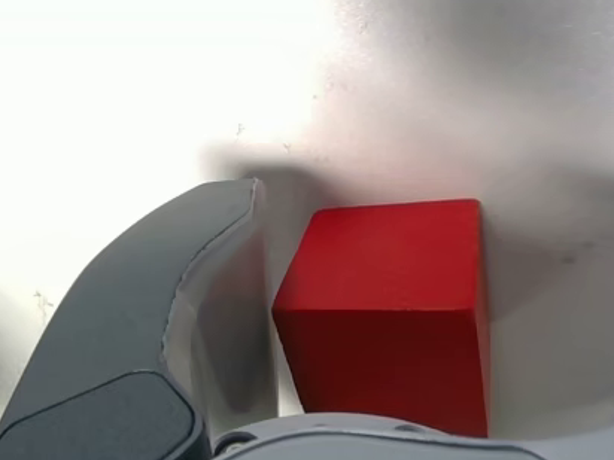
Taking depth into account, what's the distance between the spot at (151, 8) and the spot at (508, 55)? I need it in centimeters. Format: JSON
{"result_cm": 7.8}

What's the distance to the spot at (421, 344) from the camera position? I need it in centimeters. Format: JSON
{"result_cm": 11.4}

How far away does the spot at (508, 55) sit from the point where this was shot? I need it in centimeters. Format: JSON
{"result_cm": 12.0}

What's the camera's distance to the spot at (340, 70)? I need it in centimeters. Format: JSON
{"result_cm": 12.9}

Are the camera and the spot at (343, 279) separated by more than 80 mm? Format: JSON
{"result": true}

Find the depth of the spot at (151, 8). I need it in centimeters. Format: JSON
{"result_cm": 13.1}

